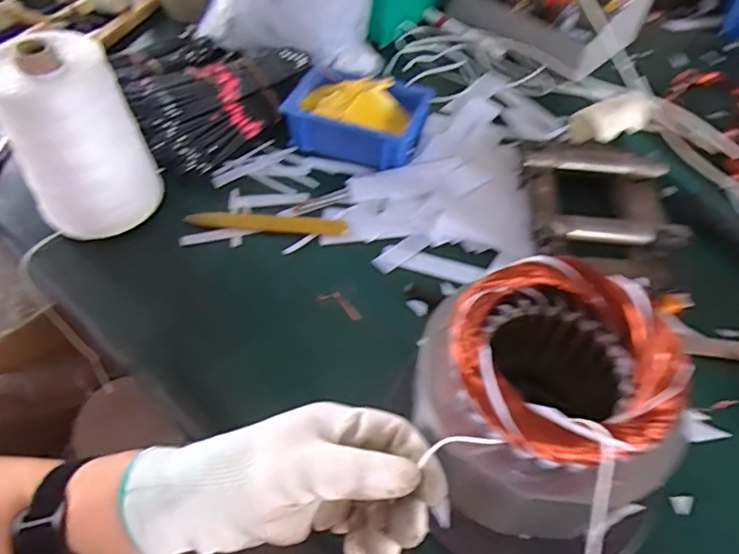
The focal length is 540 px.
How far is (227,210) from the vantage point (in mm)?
576

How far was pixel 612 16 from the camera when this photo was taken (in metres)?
0.686

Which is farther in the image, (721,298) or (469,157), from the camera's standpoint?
(469,157)

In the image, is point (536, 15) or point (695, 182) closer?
point (695, 182)

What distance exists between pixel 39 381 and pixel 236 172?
0.513 metres

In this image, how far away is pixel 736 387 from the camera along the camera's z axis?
0.455 metres

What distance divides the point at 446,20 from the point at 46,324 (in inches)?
29.85

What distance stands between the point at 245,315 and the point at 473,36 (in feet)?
1.753

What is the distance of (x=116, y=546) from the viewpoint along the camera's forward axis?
12.11 inches

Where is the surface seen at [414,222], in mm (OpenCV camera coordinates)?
(47, -57, 564)

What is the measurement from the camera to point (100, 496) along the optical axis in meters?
0.306

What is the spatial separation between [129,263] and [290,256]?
158mm

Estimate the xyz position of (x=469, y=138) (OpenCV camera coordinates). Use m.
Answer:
(0.120, -0.166, 0.644)

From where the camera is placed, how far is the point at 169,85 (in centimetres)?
59.8

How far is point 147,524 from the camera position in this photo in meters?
0.292

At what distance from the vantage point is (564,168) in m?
0.561

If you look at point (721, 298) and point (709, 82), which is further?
point (709, 82)

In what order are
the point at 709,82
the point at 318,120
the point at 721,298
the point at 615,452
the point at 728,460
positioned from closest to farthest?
the point at 615,452
the point at 728,460
the point at 721,298
the point at 318,120
the point at 709,82

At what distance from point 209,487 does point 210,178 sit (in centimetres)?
40.4

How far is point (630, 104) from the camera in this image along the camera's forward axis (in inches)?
24.93

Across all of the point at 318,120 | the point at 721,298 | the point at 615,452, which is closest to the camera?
the point at 615,452

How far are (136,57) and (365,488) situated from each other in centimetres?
60.6

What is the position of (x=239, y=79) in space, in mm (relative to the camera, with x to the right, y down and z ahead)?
(-151, -229, 627)
